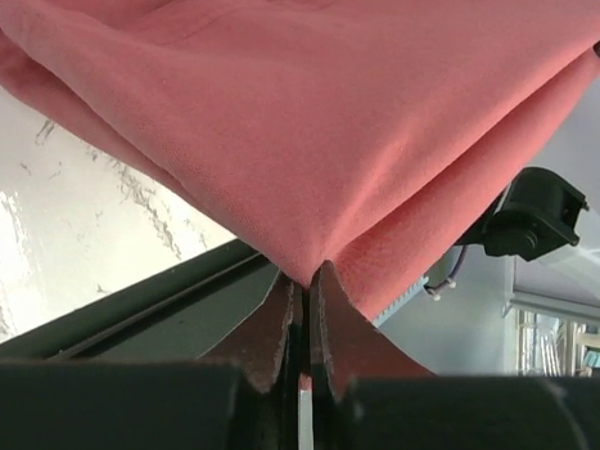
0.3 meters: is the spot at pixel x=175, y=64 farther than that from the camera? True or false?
False.
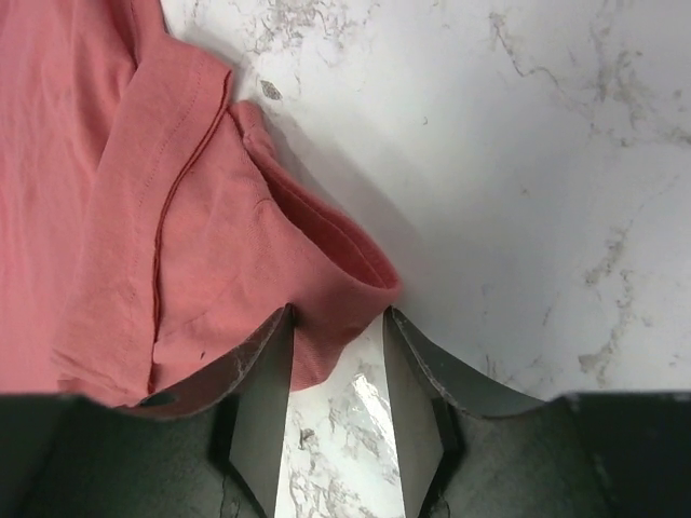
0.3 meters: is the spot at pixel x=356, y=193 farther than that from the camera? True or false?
False.
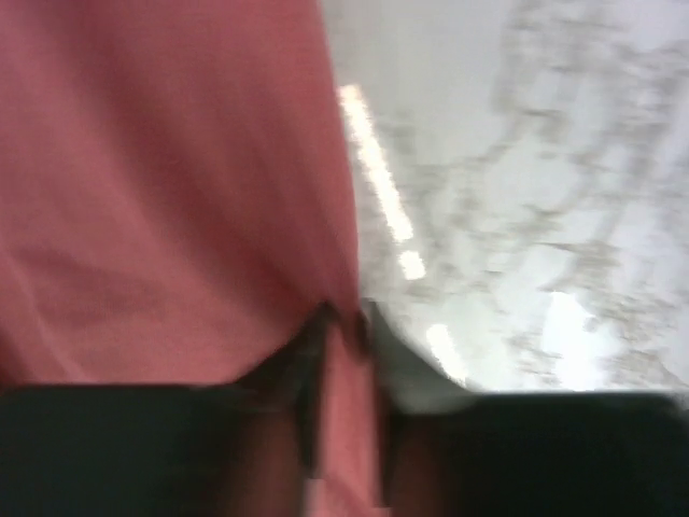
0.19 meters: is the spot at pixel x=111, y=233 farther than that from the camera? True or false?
False.
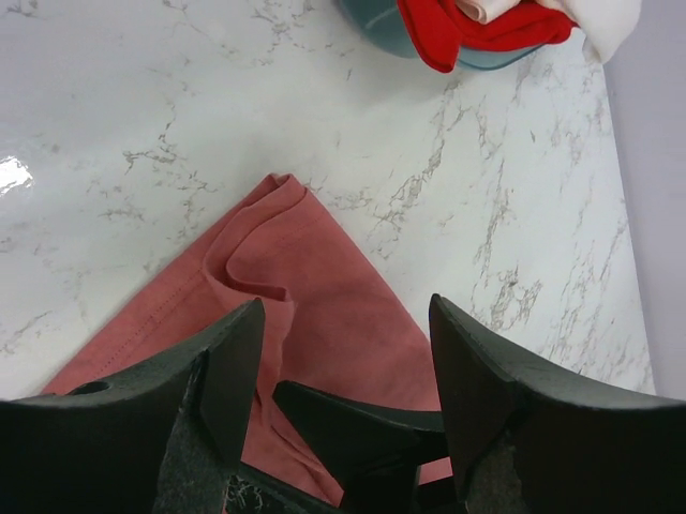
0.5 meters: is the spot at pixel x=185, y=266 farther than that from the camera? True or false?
False.
